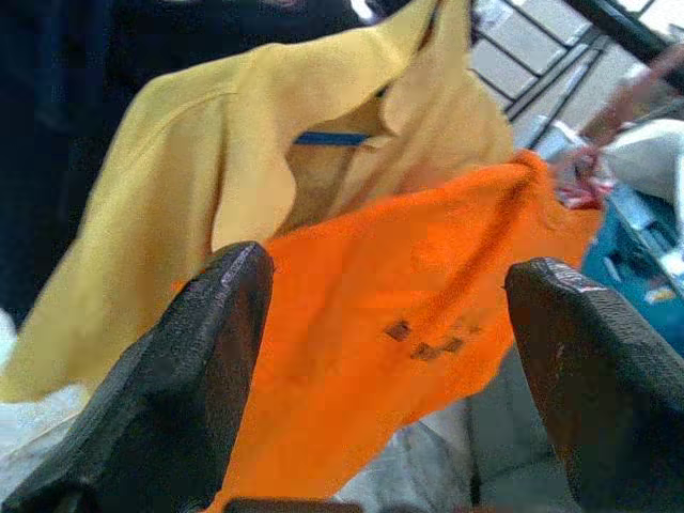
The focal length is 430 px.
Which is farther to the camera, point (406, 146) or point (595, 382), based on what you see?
point (406, 146)

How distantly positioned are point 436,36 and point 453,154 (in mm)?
74

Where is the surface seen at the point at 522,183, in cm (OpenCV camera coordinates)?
(11.9, -4.6, 28.9)

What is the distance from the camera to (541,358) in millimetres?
86

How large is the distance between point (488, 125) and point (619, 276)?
2.511 ft

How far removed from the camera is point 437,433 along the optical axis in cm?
98.3

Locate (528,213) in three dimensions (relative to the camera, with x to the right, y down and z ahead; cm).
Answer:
(12.6, -2.7, 29.5)

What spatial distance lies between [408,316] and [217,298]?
25.7 centimetres

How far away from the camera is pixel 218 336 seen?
0.066 meters

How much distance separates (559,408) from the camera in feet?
0.256

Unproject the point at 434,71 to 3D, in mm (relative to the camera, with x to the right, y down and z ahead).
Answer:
(57, -112, 267)

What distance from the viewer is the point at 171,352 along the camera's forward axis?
0.062m

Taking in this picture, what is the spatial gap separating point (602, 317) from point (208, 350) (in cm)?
6.1

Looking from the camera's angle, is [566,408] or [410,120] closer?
[566,408]

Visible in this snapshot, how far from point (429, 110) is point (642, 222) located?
2.728 ft

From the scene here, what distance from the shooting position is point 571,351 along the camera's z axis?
0.074 meters

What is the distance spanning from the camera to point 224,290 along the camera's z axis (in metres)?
0.075

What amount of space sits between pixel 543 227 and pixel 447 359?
0.414 feet

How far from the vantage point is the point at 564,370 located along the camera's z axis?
76mm

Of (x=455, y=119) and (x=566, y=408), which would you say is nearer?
(x=566, y=408)

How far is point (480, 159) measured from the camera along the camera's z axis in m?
0.302

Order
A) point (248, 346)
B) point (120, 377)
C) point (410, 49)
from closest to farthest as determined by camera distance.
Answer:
point (120, 377) → point (248, 346) → point (410, 49)

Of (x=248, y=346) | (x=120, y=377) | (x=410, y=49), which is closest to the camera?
(x=120, y=377)
